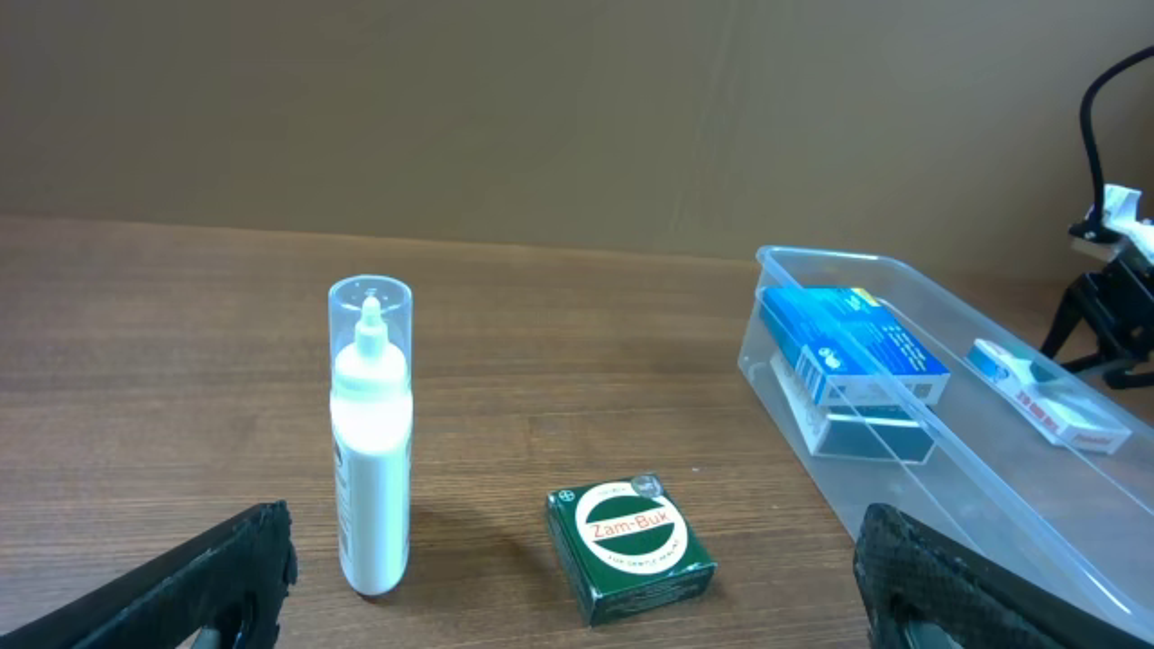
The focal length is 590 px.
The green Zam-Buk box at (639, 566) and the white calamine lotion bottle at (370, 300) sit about 6.6 inches from each other.
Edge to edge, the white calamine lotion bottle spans 1.1 inches.
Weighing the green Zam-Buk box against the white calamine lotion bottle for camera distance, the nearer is the white calamine lotion bottle.
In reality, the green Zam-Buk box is 2.5 inches wide.
